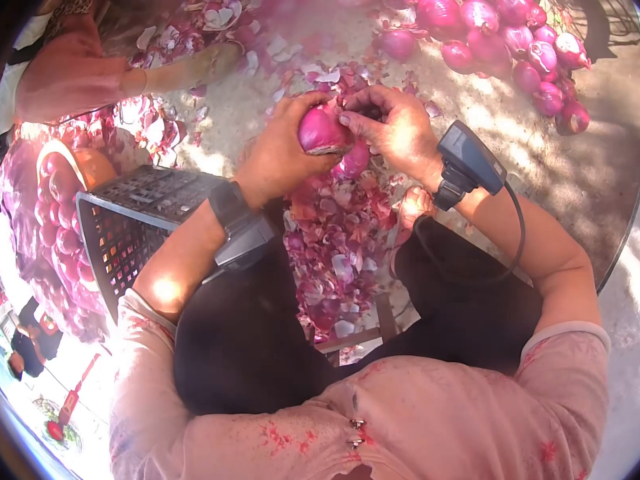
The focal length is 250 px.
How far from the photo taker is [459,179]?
19.3 cm

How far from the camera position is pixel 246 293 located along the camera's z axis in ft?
0.766

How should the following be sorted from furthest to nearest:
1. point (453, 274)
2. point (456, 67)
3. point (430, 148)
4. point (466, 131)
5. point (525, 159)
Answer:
1. point (525, 159)
2. point (456, 67)
3. point (453, 274)
4. point (430, 148)
5. point (466, 131)

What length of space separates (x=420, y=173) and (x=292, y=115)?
0.481 feet

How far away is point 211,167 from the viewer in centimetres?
56.0

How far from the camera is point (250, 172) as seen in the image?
24.4 cm

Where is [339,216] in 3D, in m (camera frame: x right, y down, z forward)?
(0.045, -0.056, 0.574)

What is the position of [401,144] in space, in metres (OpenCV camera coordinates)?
(0.078, -0.092, 0.214)

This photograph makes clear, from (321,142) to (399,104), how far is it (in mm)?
92

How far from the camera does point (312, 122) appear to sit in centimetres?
24.6

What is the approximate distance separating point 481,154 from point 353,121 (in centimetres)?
13.1

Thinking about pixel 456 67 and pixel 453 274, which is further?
pixel 456 67

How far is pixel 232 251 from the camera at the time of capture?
0.764ft

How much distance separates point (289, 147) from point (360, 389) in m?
0.249

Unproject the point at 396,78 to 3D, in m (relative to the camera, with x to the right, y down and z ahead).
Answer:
(0.161, -0.356, 0.435)

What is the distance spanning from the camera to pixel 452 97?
0.438 metres

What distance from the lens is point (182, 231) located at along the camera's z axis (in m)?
0.240

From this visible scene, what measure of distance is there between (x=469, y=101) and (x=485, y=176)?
1.420ft

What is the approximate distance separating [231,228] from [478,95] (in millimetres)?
602

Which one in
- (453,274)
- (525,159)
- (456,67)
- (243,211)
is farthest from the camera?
(525,159)

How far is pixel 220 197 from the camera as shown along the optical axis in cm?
24.0

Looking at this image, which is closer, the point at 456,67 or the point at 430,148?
the point at 430,148
